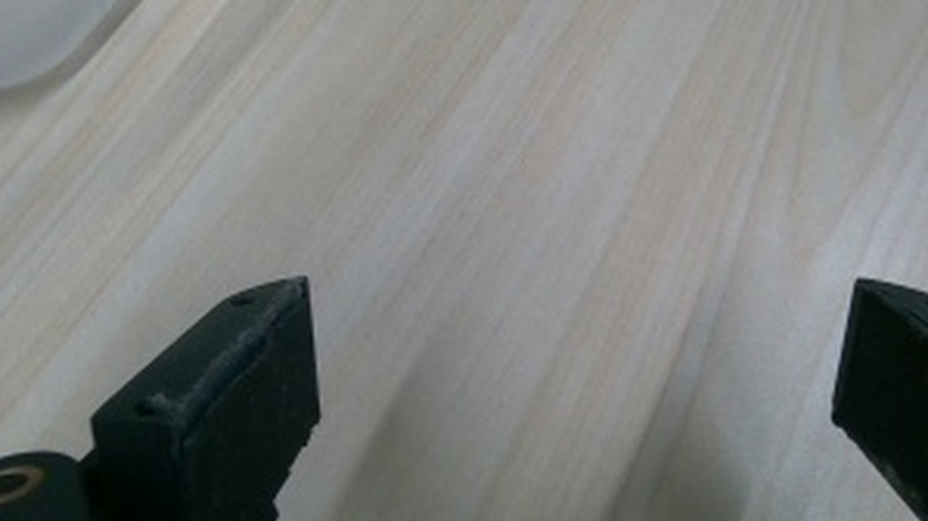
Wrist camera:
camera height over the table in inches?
5.0 in
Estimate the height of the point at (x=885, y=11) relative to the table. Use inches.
0.0 in
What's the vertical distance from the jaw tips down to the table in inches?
0.7 in
